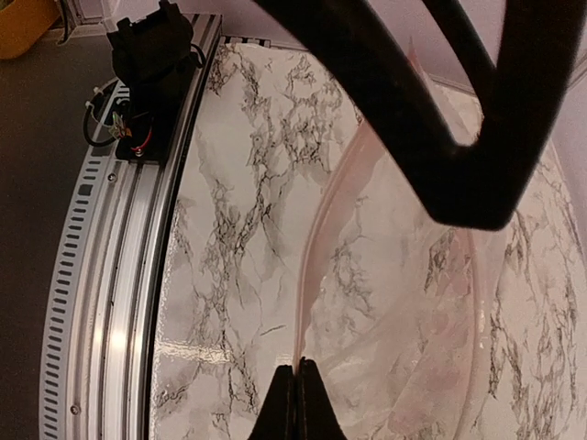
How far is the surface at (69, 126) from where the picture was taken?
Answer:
About 36.4 cm
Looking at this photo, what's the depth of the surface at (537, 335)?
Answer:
About 34.8 cm
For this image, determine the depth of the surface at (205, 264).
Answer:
About 32.9 cm
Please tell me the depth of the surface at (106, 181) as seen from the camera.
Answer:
About 34.4 cm
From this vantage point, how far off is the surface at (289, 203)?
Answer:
About 36.7 cm
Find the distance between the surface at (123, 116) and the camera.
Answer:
About 36.0 cm
